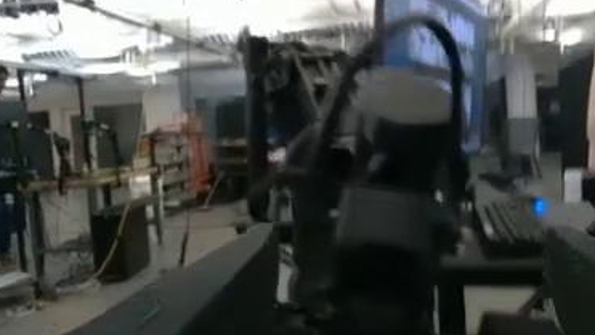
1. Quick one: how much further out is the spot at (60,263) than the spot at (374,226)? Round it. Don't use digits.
three hundred eighty-seven centimetres
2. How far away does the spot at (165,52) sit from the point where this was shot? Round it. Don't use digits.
four hundred eighty-eight centimetres
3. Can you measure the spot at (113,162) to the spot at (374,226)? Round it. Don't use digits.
four hundred fifty-nine centimetres
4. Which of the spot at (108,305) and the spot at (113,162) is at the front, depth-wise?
the spot at (108,305)
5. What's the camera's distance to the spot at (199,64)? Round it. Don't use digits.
four hundred eighty-eight centimetres
